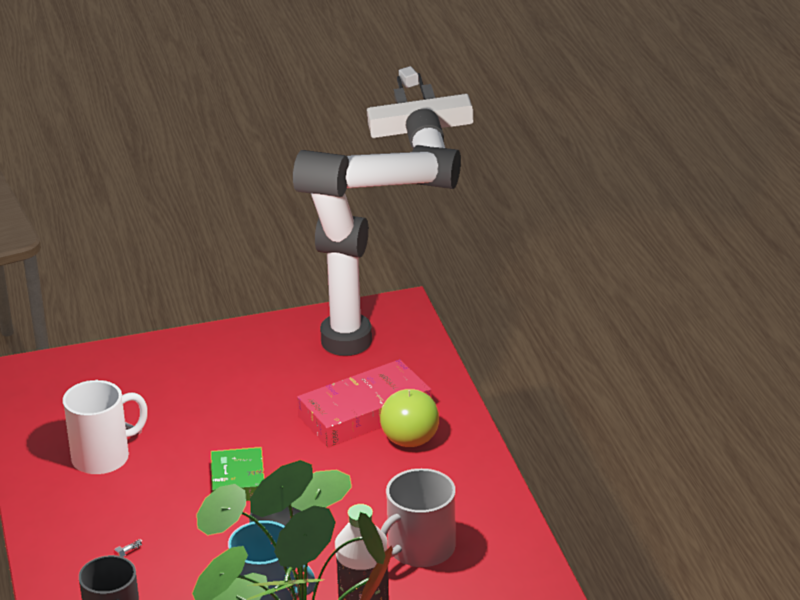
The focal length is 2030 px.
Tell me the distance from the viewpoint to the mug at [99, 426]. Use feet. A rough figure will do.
9
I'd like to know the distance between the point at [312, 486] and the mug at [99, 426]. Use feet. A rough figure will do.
2
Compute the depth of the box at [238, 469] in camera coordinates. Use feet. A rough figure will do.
9
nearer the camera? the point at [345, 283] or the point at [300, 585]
point at [300, 585]
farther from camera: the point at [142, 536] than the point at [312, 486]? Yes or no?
Yes.
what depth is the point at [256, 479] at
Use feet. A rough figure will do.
9
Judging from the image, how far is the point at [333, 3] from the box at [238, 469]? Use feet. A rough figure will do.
12
